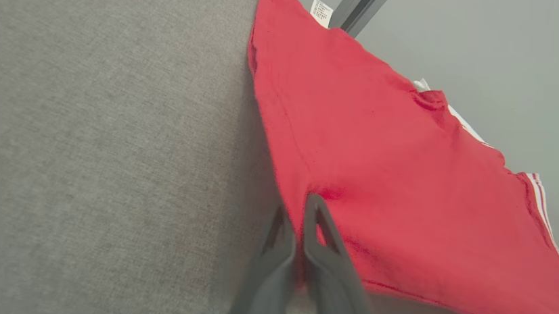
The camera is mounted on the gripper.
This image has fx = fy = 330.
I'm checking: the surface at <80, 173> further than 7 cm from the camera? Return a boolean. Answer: True
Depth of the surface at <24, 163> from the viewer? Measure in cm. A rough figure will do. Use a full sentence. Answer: From the lens, the surface at <24, 163> is about 13 cm away.
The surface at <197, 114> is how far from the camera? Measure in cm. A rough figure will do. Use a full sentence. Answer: The depth of the surface at <197, 114> is 19 cm.
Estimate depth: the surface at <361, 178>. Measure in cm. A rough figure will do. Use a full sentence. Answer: Seen from the camera, the surface at <361, 178> lies at a depth of 21 cm.
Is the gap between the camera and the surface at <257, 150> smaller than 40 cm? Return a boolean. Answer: True
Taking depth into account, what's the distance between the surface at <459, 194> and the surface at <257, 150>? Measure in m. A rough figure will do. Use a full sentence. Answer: The actual distance between the surface at <459, 194> and the surface at <257, 150> is close to 0.19 m.
